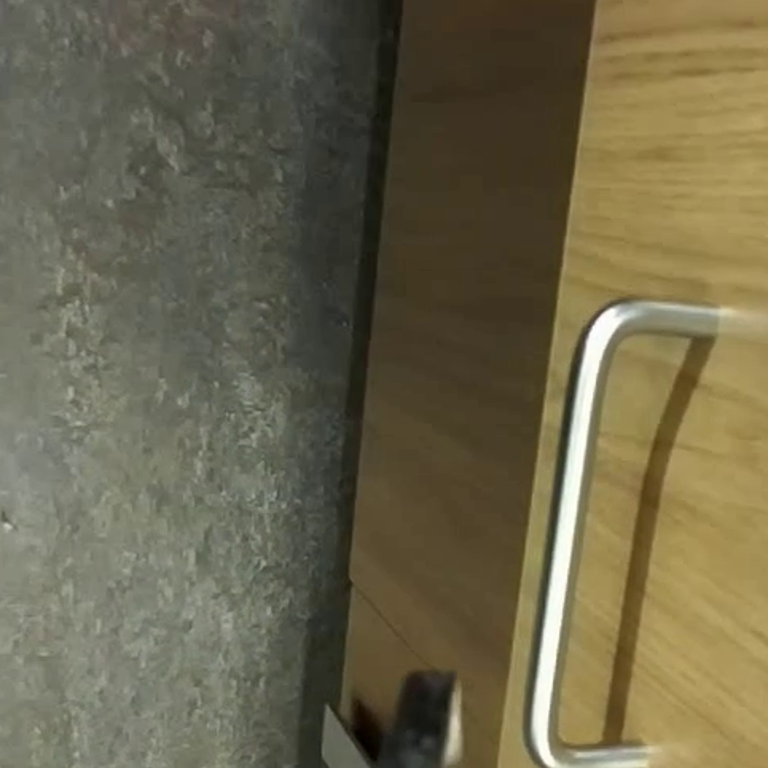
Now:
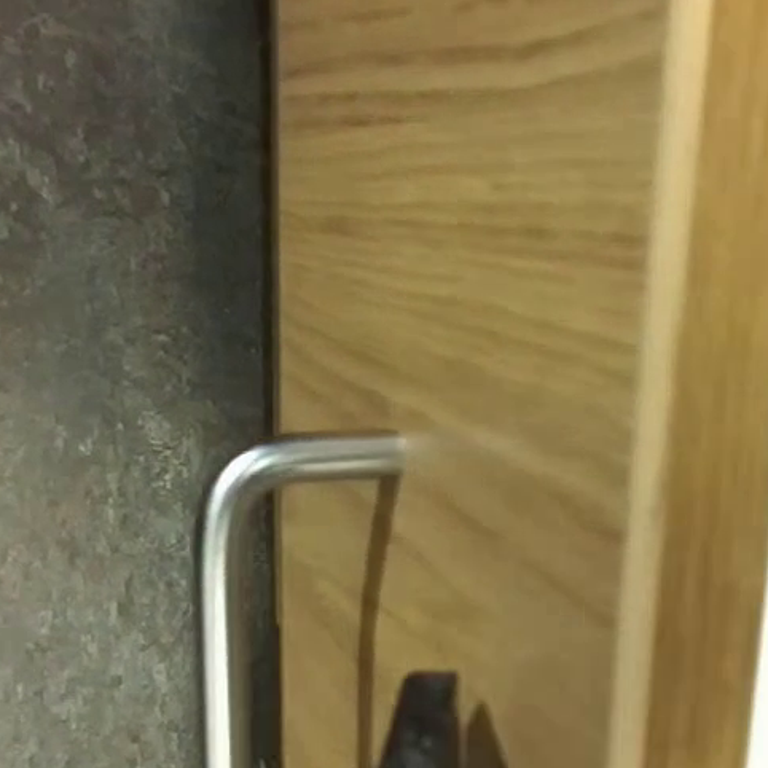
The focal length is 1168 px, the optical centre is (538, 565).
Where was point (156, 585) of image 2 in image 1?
[233, 538]
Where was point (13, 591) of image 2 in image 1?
[102, 530]
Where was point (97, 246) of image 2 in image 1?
[214, 214]
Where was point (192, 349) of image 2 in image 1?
[288, 318]
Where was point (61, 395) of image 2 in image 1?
[166, 350]
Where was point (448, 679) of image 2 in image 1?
on the gripper
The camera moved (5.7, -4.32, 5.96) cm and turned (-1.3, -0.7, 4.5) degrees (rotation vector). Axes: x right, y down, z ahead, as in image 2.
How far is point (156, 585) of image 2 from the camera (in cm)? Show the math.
Same point in image 1: (233, 538)
Lens distortion: small
Corrected for the turn = (233, 538) rotated by (1.3, 0.7, -4.5) degrees = (246, 535)
Parallax in x = 246 - 156 = 90 px
Pixels from centre = 246 - 538 = -292 px
Depth = (focal length × move right - pixels from centre × move ahead) / parallax = (1168 × 5.7 - (-292) × 5.96) / 90 = (6657.6 - (-1740.32)) / 90 = 8397.92 / 90 = 93.3 cm
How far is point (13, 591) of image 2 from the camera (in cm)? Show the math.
Same point in image 1: (102, 530)
Lens distortion: small
Corrected for the turn = (102, 530) rotated by (1.3, 0.7, -4.5) degrees = (115, 537)
Parallax in x = 115 - 13 = 102 px
Pixels from centre = 115 - 538 = -423 px
Depth = (focal length × move right - pixels from centre × move ahead) / parallax = (1168 × 5.7 - (-423) × 5.96) / 102 = (6657.6 - (-2521.08)) / 102 = 9178.68 / 102 = 90.0 cm
